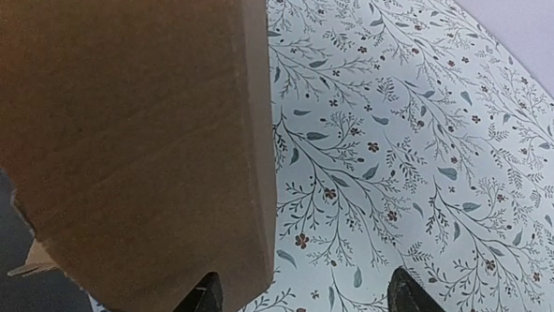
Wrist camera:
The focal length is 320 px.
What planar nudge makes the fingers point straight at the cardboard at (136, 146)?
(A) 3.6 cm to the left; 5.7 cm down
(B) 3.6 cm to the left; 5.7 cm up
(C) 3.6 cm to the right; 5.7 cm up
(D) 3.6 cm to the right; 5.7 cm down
B
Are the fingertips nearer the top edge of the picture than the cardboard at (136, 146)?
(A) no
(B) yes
A
